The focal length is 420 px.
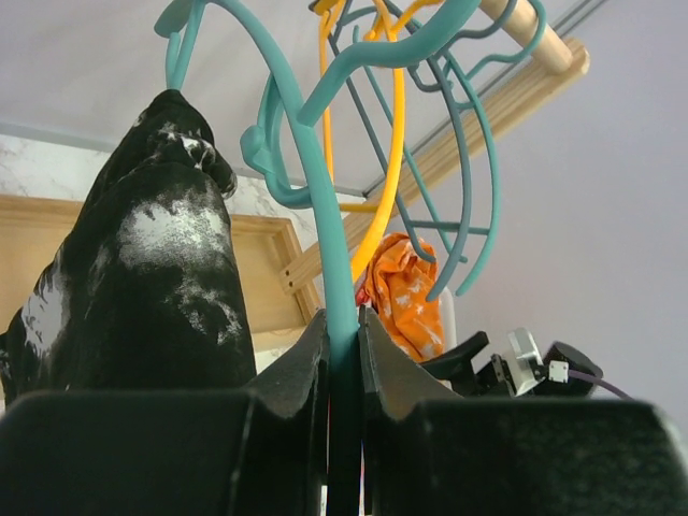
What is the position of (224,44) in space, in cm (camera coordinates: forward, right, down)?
(63.7, -19.2, -32.8)

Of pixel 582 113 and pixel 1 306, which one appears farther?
pixel 582 113

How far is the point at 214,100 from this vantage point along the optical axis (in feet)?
2.378

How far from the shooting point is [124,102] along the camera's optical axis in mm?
661

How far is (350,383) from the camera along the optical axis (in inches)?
4.18

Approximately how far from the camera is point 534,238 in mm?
889

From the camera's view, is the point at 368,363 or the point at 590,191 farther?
the point at 590,191

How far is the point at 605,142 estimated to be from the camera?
79.5 cm

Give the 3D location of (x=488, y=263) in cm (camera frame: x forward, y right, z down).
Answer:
(96.1, 31.6, 0.9)

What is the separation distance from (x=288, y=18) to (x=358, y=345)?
2.175 ft

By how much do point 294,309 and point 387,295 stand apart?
17.7cm

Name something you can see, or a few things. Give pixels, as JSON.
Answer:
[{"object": "teal hanger", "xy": [339, 268]}]

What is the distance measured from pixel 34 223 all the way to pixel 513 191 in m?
0.865

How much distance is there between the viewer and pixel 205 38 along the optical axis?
61.5 centimetres

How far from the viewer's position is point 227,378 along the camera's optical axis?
0.163 metres

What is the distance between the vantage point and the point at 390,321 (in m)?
0.709

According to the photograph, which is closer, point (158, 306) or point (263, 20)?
point (158, 306)

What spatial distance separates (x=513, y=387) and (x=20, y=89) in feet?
2.555
